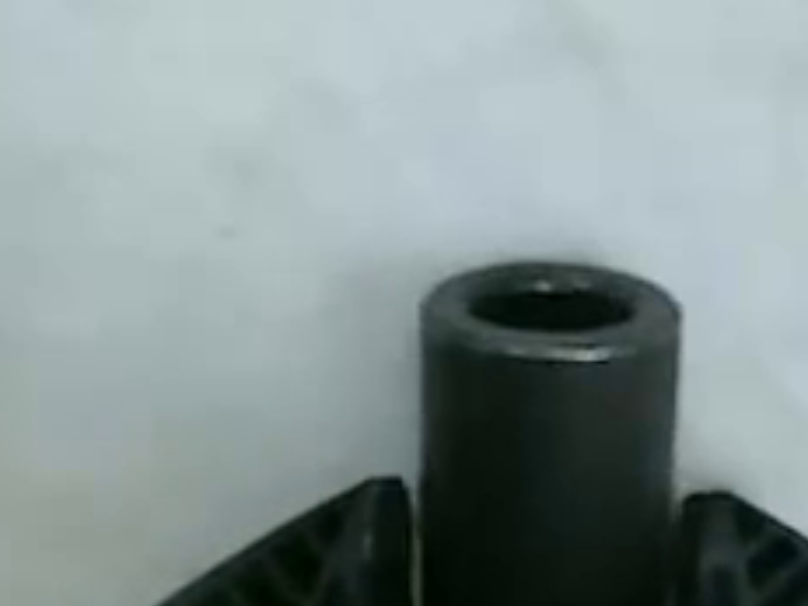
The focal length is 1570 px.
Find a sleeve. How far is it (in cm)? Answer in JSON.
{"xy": [547, 530], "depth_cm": 11.8}
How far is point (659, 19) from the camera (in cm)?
12.7
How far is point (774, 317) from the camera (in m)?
0.136
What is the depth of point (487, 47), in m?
0.127
